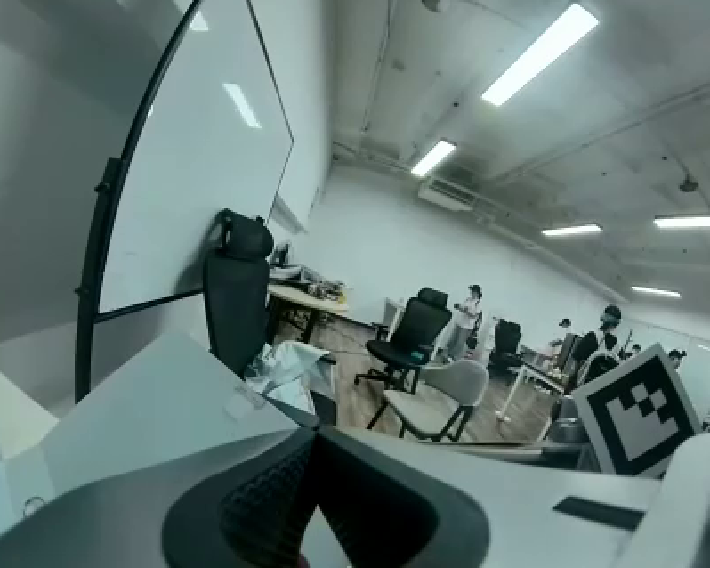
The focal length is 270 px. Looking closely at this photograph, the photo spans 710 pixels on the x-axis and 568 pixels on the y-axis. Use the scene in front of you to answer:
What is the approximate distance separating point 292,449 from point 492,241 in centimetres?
619.3

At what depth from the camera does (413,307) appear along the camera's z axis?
2957 millimetres

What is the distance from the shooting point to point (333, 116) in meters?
3.606

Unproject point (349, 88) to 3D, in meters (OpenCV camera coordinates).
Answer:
(0.007, -2.382, 2.908)

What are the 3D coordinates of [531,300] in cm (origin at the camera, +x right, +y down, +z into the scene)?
(396.8, 31.9, 567.3)

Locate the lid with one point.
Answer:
(153, 392)

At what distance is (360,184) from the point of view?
5.095 metres

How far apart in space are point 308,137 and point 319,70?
0.684m

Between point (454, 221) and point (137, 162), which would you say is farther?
point (454, 221)

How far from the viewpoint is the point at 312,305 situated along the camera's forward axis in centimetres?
203.8

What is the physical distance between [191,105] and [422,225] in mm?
5120

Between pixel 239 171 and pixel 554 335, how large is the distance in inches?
287.18

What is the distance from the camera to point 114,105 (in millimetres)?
500

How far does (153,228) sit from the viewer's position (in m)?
0.520

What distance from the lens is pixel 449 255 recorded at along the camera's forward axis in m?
5.371

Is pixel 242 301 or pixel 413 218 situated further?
pixel 413 218

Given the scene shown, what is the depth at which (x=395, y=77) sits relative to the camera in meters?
2.650

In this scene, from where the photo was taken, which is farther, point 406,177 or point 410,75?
point 406,177
